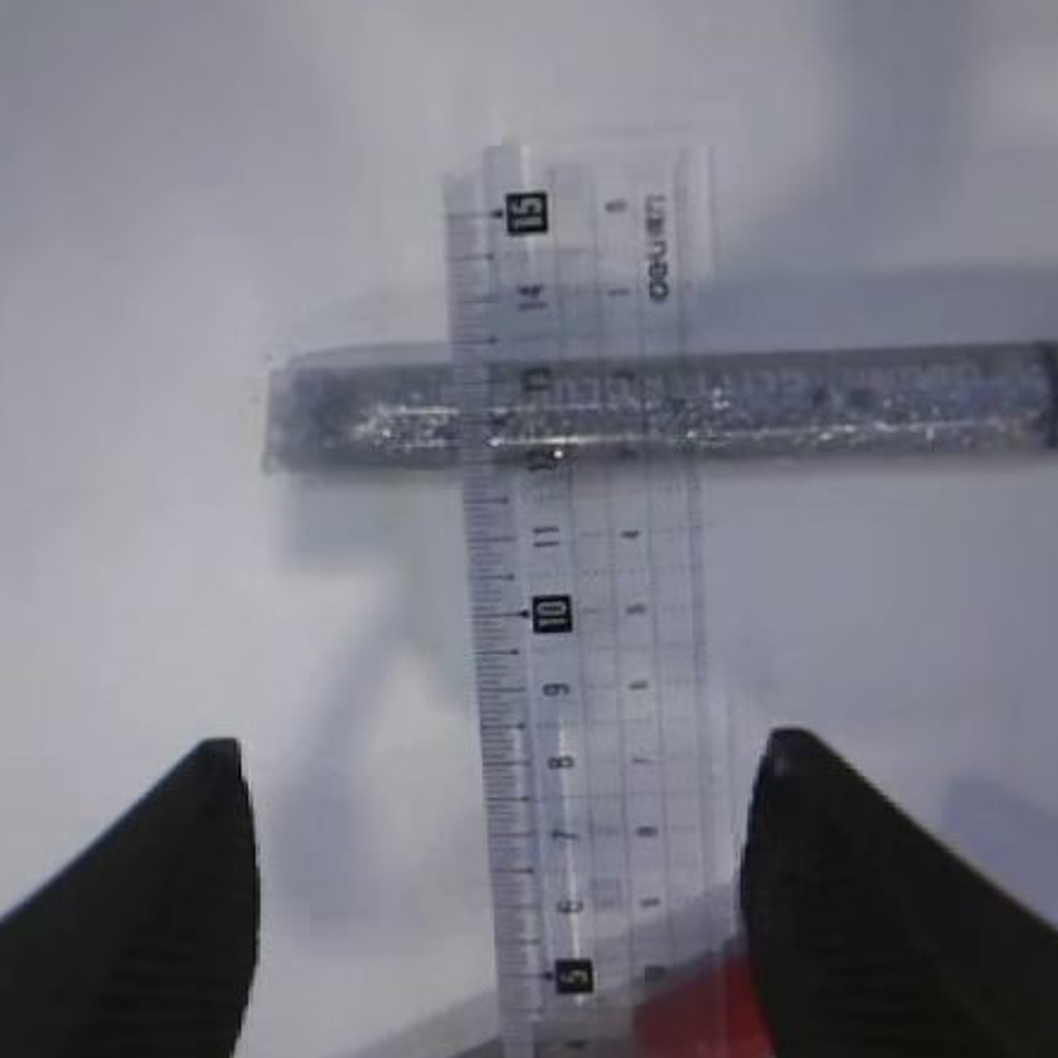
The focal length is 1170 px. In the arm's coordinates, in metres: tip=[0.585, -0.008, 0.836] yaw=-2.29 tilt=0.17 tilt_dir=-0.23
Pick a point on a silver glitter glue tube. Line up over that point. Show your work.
Silver glitter glue tube: at (741, 400)
Where the gripper would land: (513, 625)
Gap right in the picture ≈ 0.029 m
Gap up in the picture ≈ 0.032 m
Picture right, in the arm's axes = (cos(yaw), sin(yaw)) = (cos(-2.29), sin(-2.29)) = (-0.659, -0.752)
Picture up, in the arm's axes = (-sin(yaw), cos(yaw)) = (0.752, -0.659)
Move = gap right · picture right + gap up · picture up = 0.029 · (-0.659, -0.752) + 0.032 · (0.752, -0.659) = (0.005, -0.043) m
Goal = tip + move = (0.585, -0.008) + (0.005, -0.043) = (0.590, -0.051) m
Distance to move = √(0.005² + (-0.043)²) = 0.043 m
Lined up already (within 0.02 m)? 0.043 ≥ 0.02, so no
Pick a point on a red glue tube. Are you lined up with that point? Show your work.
Red glue tube: at (696, 1032)
Where the gripper would land: (513, 625)
Gap right in the picture ≈ 0.027 m
Gap up in the picture ≈ -0.056 m
Picture right, in the arm's axes = (cos(yaw), sin(yaw)) = (cos(-2.29), sin(-2.29)) = (-0.659, -0.752)
Picture up, in the arm's axes = (-sin(yaw), cos(yaw)) = (0.752, -0.659)
Move = gap right · picture right + gap up · picture up = 0.027 · (-0.659, -0.752) + (-0.056) · (0.752, -0.659) = (-0.060, 0.017) m
Goal = tip + move = (0.585, -0.008) + (-0.060, 0.017) = (0.525, 0.009) m
Distance to move = √((-0.060)² + 0.017²) = 0.062 m
Lined up (within 0.02 m)? 0.062 ≥ 0.02, so no
